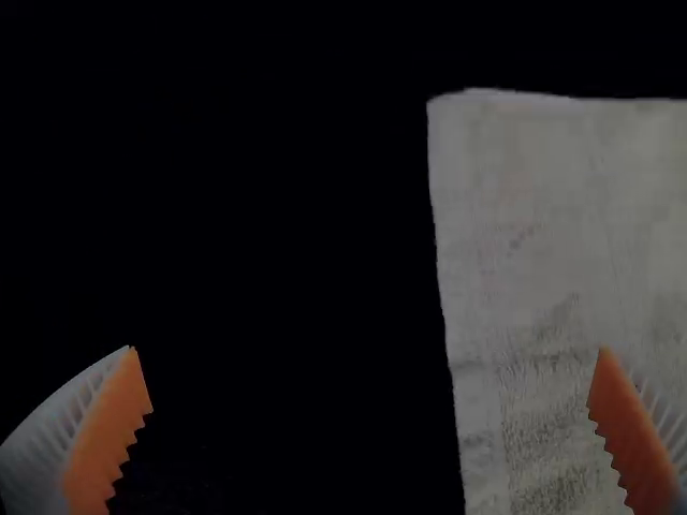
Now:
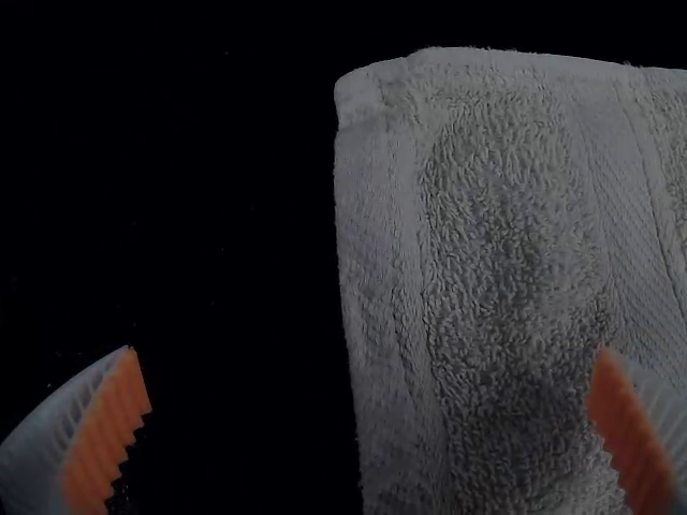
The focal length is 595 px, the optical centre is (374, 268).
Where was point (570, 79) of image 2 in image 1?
[539, 97]
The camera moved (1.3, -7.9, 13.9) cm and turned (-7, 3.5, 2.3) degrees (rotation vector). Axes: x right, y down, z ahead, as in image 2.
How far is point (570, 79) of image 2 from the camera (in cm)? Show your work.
Match in image 1: (539, 97)
Lens distortion: too large to triangulate
Depth ~ 14.7 cm
